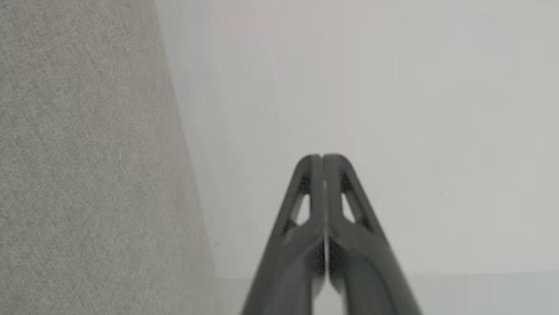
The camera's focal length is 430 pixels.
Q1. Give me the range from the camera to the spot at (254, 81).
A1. Around 0.624 meters.

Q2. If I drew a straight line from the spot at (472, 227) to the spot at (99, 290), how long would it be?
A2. Roughly 0.610 meters.

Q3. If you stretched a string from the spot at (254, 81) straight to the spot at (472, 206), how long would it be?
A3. It's about 0.400 meters.

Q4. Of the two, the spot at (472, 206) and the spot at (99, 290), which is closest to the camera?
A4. The spot at (99, 290) is nearer the lens.

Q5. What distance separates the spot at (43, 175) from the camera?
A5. Estimated at 0.219 meters.

